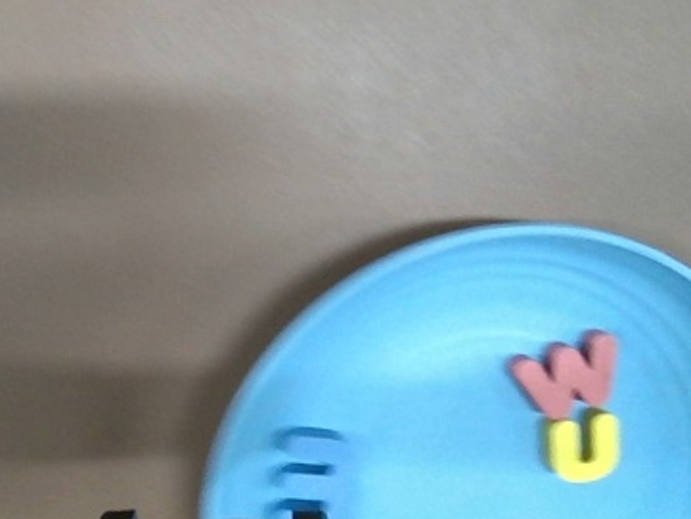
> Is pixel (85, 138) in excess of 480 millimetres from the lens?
Nope.
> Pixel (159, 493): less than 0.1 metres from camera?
Nope.
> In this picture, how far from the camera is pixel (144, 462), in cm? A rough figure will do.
Maybe 25 centimetres.
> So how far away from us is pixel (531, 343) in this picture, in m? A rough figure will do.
I'd say 0.26 metres.
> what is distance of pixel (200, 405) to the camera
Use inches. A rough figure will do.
Roughly 10 inches.
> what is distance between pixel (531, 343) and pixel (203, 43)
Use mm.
That's roughly 145 millimetres.
